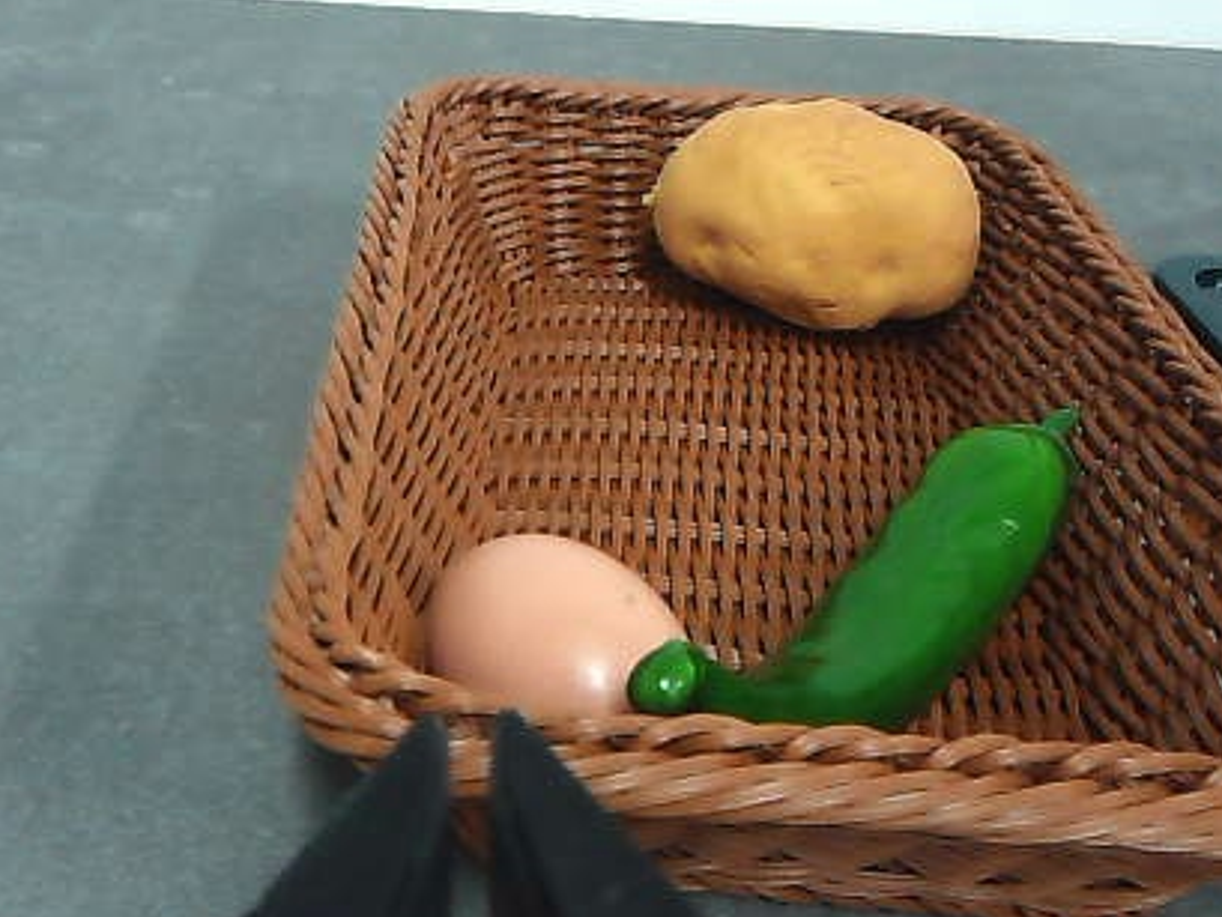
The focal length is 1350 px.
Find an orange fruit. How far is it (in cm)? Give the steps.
Location: (814, 213)
Endpoints: (670, 152), (972, 273)
Apparent size = √((972 − 670)² + (273 − 152)²) = 325 px
True size ≈ 9.2 cm
Depth = focal length × true size / apparent size = 1350 × 9.2 / 325 = 38.2 cm
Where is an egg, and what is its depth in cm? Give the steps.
Location: (548, 622)
Endpoints: (446, 569), (628, 678)
Apparent size = √((628 − 446)² + (678 − 569)²) = 212 px
True size ≈ 4.0 cm
Depth = focal length × true size / apparent size = 1350 × 4.0 / 212 = 25.5 cm
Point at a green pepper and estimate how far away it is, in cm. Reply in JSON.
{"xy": [900, 595], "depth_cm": 27.0}
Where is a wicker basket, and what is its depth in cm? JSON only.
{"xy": [389, 365], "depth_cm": 28.4}
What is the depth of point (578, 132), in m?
0.427
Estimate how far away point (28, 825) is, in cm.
25.4
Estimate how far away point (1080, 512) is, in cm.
31.0
